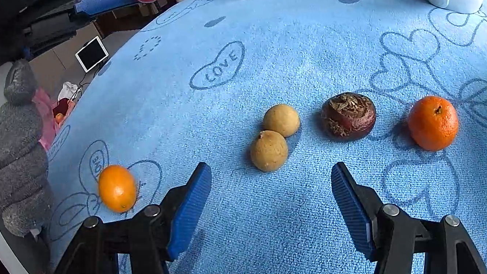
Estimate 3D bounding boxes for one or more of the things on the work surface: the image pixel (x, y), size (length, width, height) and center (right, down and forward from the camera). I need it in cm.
brown round longan: [268, 152]; [2.5, 2.2, 2.0]; [1.9, 1.2, 15.3] cm
dark red onion: [346, 116]; [3.9, 3.0, 2.1]; [7.4, -1.0, 14.5] cm

